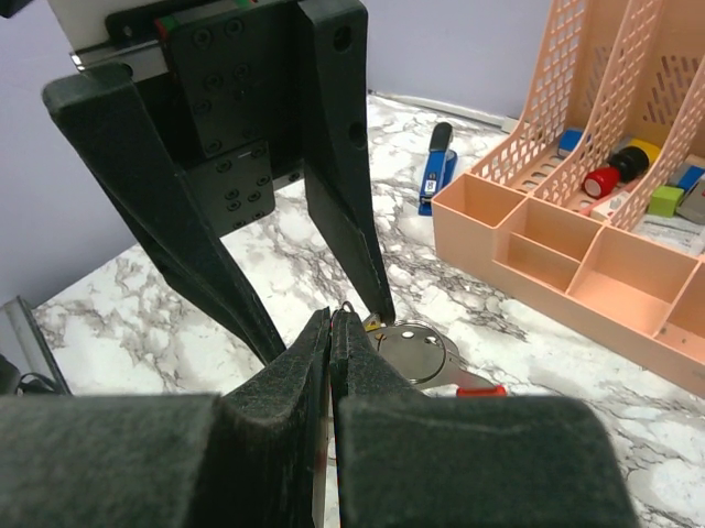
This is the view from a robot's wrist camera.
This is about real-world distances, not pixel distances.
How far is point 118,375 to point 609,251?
Close to 0.551 m.
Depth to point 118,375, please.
The depth is 0.505 m.
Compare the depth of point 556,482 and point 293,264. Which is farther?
My answer is point 293,264.
